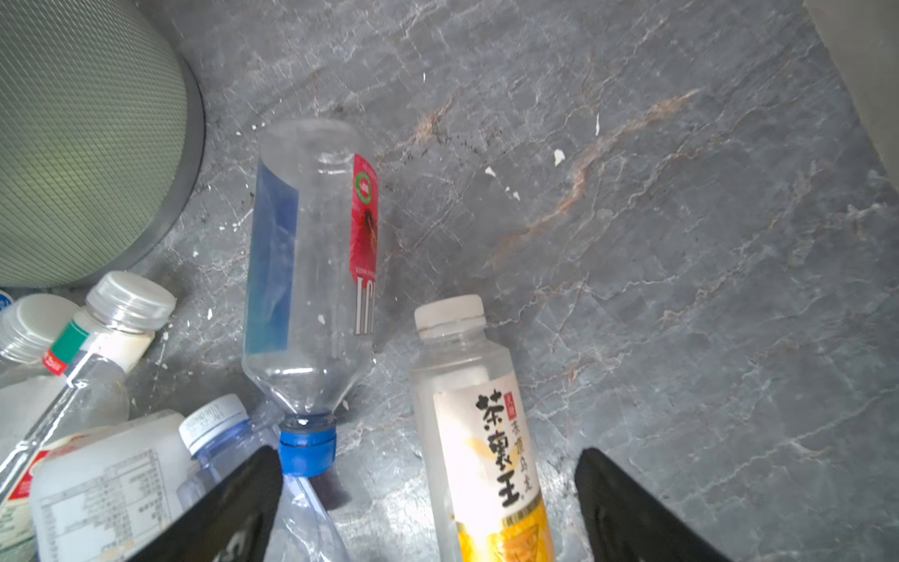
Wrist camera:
In pixel coordinates with the origin at the top-left and y increasing downward, which has the smaller y value: the blue-labelled bottle @ [313, 248] or the white cap @ [223, 412]?
the blue-labelled bottle
If you counted objects on each side of the photo's vertical midline, which side's count, left or right, would leave out the blue cap @ [307, 451]?
right
If the left and right halves of the photo were swapped, would the blue-labelled bottle @ [313, 248] end up in the right half?
yes
